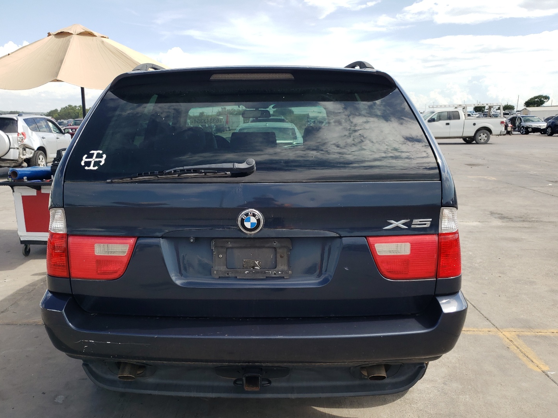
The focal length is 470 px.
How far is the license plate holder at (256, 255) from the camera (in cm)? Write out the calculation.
Endpoints: (212, 258), (289, 258)
Real size: about 28.9 cm
Size in the image = 289 - 212 = 77 px
Distance from the camera = focal length * real size / size in the image = 470 * 28.9 / 77 = 176.4 cm
